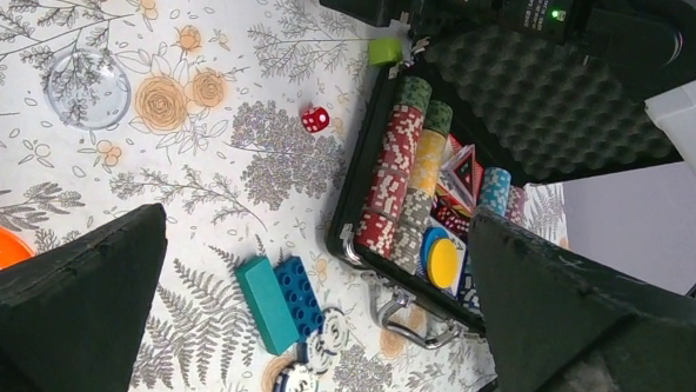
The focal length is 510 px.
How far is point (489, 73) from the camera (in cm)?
51.8
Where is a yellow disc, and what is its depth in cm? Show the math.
Position in the image: (443, 257)
Endpoints: (443, 238), (443, 287)
Span in pixels = 287 − 238 = 49 px
Physical span ≈ 5.0 cm
Distance from the camera = focal length × physical span ÷ span in pixels = 510 × 5.0 ÷ 49 = 52.0 cm
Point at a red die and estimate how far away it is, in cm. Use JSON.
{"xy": [315, 117], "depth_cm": 43.9}
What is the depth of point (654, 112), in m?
0.34
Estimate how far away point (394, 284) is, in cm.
46.9
